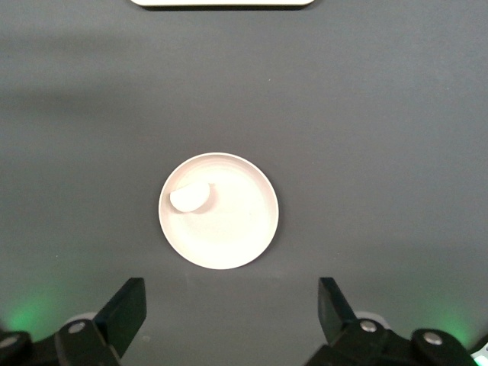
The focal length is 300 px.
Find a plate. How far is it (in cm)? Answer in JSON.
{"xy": [223, 235], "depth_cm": 50.5}
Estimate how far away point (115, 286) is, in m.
0.54
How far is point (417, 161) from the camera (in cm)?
48.3
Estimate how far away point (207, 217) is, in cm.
50.3
